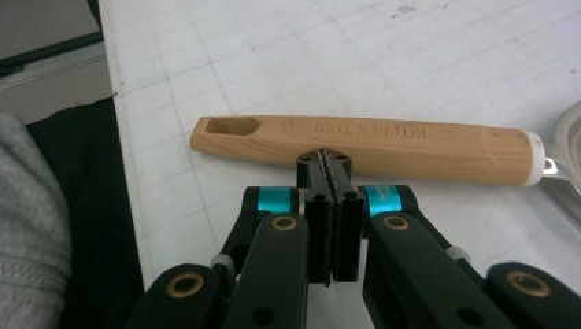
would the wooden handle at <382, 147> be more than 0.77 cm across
yes
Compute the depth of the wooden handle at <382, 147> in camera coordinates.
9.4 cm
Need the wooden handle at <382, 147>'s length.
12.7 cm
